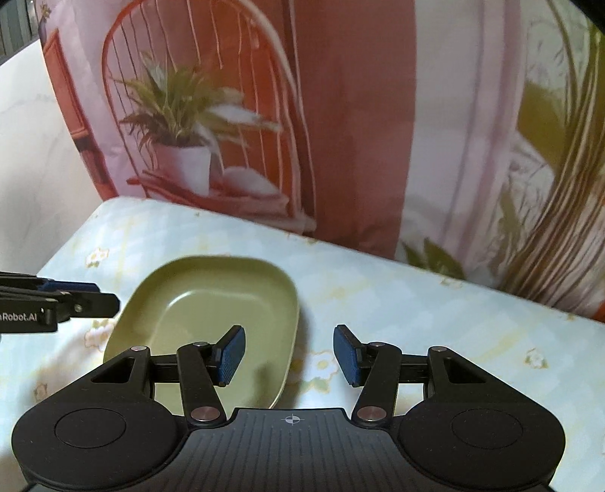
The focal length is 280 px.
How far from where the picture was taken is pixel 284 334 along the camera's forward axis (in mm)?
196

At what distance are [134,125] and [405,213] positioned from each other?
0.456m

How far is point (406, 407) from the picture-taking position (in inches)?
6.21

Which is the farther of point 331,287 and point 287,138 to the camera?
point 287,138

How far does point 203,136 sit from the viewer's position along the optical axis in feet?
1.123

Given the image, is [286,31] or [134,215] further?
[134,215]

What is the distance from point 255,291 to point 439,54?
0.247 m

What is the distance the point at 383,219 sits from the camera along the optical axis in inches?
12.03

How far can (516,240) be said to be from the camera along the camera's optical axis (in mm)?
218

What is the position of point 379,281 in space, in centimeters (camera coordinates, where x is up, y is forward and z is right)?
(-1.5, 24.3, 8.0)

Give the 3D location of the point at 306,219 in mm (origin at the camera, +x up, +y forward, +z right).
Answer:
(60, 372, 23)

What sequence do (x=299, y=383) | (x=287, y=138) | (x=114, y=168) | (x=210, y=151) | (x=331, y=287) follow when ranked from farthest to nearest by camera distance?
(x=114, y=168) → (x=210, y=151) → (x=287, y=138) → (x=331, y=287) → (x=299, y=383)

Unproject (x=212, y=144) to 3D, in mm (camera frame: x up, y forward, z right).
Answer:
(161, 346, -103)

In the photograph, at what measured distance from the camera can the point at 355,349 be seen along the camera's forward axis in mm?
99

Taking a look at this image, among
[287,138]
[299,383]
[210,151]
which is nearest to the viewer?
[299,383]

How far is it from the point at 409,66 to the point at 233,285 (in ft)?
0.782

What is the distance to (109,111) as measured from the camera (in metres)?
0.406

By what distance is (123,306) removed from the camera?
0.250 meters

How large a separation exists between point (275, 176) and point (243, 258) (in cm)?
15.7

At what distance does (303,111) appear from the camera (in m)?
0.256

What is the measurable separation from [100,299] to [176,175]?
316 millimetres

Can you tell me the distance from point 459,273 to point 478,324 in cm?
11.1
